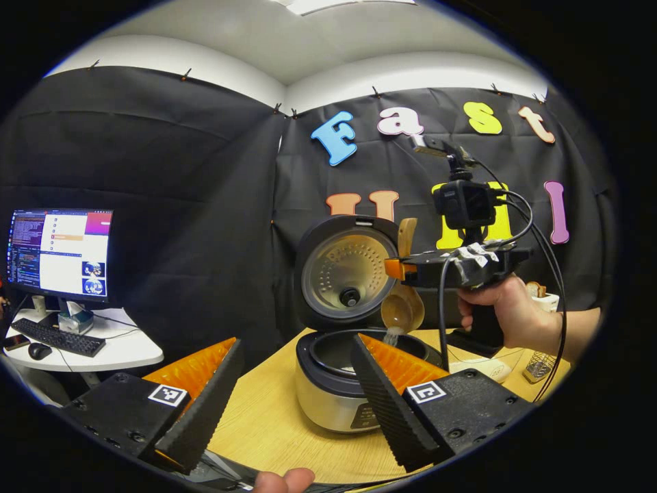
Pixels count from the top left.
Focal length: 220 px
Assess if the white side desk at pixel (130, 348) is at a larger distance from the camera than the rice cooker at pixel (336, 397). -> Yep
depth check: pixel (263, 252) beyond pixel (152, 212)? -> Yep
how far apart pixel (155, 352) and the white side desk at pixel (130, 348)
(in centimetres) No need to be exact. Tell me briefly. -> Best guess: 7 centimetres.
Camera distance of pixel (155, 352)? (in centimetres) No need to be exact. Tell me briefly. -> Somewhere near 33 centimetres.
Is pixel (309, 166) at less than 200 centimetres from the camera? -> Yep
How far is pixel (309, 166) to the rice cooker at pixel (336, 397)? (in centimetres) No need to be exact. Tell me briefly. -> Approximately 103 centimetres.
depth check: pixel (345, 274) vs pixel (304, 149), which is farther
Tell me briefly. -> Pixel (304, 149).
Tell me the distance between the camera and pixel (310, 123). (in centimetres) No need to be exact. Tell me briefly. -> 102 centimetres.
